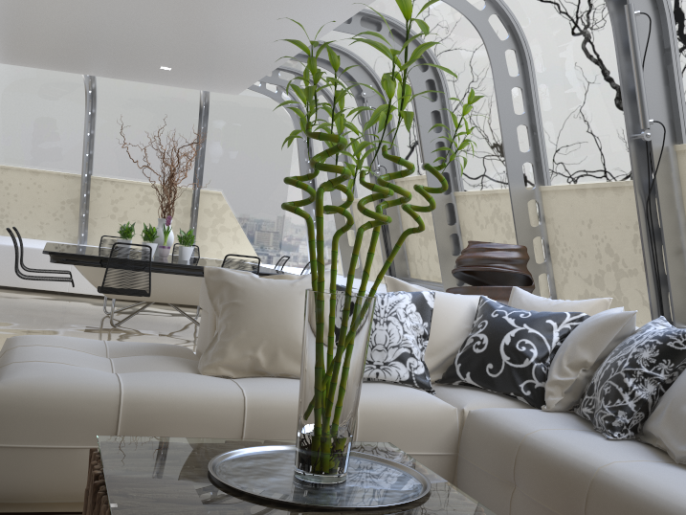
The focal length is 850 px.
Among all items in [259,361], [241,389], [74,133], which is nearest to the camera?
[241,389]

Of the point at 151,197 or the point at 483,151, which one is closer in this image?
the point at 483,151

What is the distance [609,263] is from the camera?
19.3 feet

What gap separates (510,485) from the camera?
10.4 feet

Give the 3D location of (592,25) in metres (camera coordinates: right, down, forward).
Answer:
(1.70, -1.58, 5.62)

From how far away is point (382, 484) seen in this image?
2.39 metres

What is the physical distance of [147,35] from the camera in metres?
8.22

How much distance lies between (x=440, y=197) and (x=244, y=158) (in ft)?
16.7

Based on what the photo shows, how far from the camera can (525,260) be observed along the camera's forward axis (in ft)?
18.6

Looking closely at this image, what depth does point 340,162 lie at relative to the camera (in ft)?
37.0

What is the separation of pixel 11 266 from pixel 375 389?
9704 mm

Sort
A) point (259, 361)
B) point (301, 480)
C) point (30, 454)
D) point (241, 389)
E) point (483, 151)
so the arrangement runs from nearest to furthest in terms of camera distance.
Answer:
point (301, 480)
point (30, 454)
point (241, 389)
point (259, 361)
point (483, 151)

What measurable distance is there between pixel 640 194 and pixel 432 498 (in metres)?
3.35

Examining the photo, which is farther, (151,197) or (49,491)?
(151,197)

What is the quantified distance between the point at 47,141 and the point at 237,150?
266 centimetres

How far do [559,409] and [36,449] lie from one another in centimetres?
200

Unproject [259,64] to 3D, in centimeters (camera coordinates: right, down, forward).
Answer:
(-87, -202, 890)

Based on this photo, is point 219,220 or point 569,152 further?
point 219,220

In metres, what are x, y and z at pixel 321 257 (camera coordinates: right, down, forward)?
(-0.06, 0.00, 2.34)

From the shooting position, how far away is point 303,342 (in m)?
2.38

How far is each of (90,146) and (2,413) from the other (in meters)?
9.80

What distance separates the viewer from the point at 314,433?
234cm

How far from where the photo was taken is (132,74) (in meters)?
10.4
